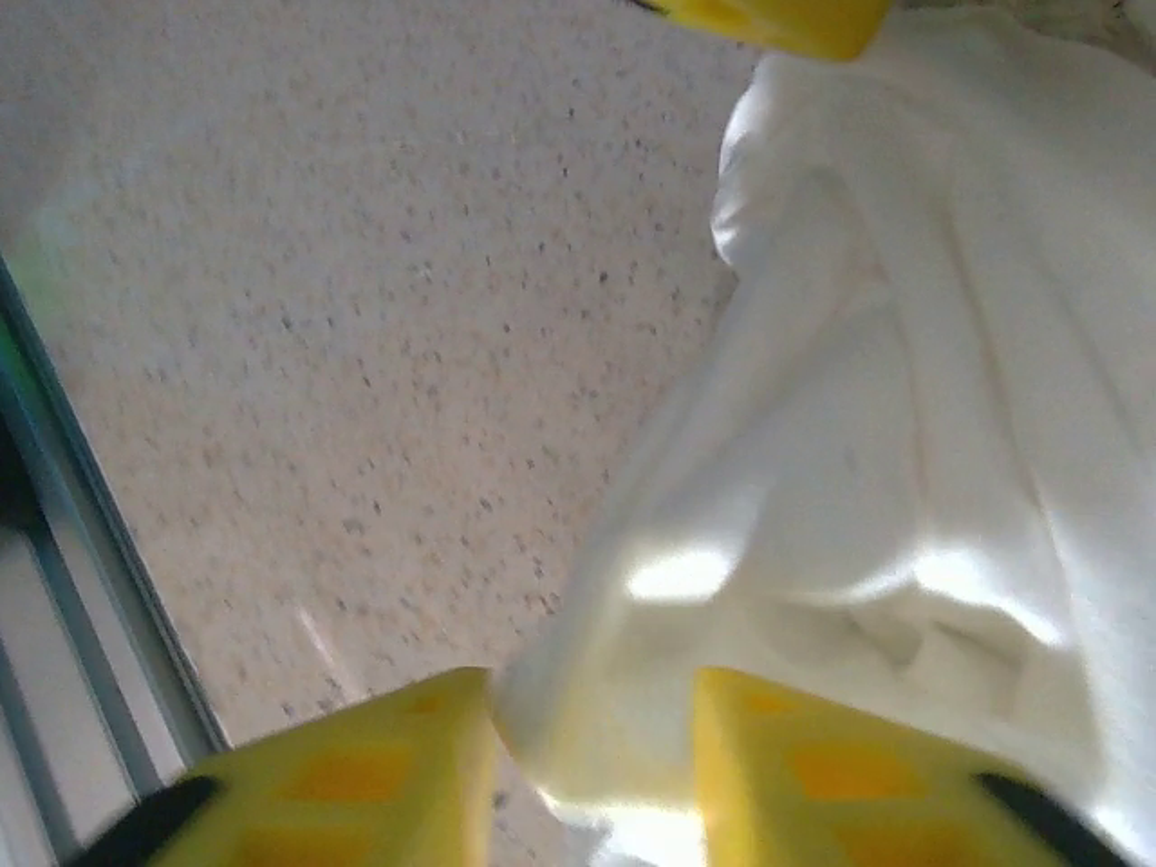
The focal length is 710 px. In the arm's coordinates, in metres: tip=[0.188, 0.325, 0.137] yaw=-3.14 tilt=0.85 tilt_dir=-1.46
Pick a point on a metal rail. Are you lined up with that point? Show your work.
Metal rail: pixel (73, 596)
Going straight down, the gripper lands at: (642, 715)
Error right in the picture ≈ -0.199 m
Error up in the picture ≈ 0.039 m
Picture right, in the arm's axes = (cos(yaw), sin(yaw)) = (cos(-3.14), sin(-3.14)) = (-1.000, -0.002)
Picture up, in the arm's axes = (-sin(yaw), cos(yaw)) = (0.002, -1.000)
Move = error right * picture right + error up * picture up = -0.199 * (-1.000, -0.002) + 0.039 * (0.002, -1.000) = (0.199, -0.039) m
New position = tip + move = (0.188, 0.325) + (0.199, -0.039) = (0.387, 0.286) m
Length of the move = sqrt(0.199^2 + (-0.039)^2) = 0.203 m
Lined up (within 0.02 m)? 0.203 >= 0.02, so no
